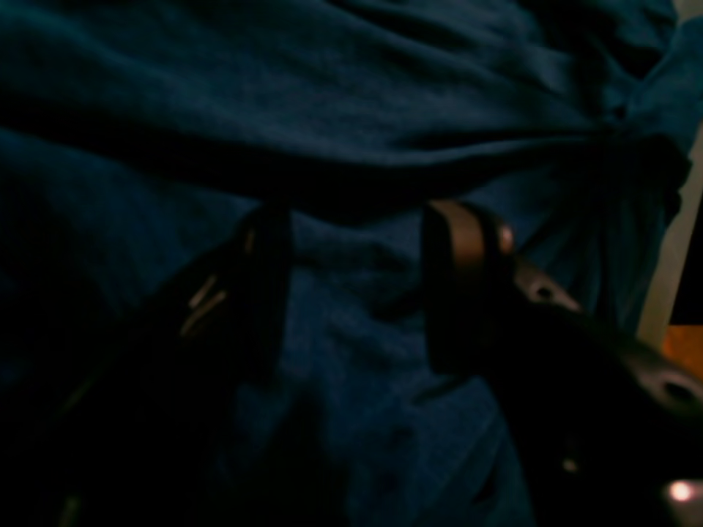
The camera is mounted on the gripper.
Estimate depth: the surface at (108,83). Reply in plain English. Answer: Roughly 11.7 centimeters from the viewpoint.
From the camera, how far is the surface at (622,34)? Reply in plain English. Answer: About 26.9 centimeters from the camera.
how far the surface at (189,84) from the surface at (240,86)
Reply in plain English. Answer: I get 1.8 centimeters.
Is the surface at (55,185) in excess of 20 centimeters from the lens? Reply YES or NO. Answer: NO
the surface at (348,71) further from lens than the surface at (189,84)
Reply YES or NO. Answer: YES
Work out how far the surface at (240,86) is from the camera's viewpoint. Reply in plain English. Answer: The depth is 14.1 centimeters.
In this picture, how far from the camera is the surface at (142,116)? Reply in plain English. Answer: Around 11.8 centimeters.
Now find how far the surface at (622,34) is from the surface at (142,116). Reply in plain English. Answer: Close to 31.5 centimeters.
